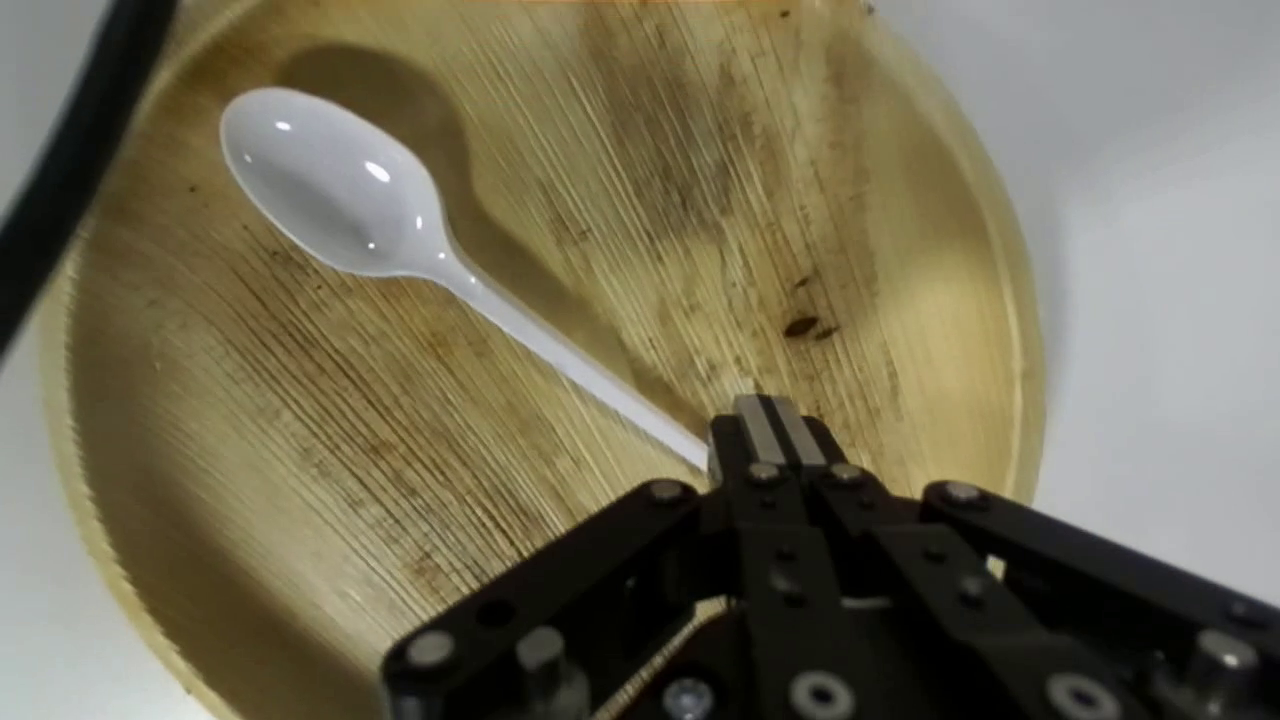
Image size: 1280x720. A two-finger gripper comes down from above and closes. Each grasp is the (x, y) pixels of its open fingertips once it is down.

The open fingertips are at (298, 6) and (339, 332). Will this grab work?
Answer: No

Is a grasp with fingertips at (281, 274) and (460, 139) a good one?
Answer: Yes

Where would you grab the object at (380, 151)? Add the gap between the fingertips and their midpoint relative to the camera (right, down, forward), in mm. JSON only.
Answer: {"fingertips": [[341, 308], [433, 108]], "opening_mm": 60, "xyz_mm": [-66, -40, 185]}

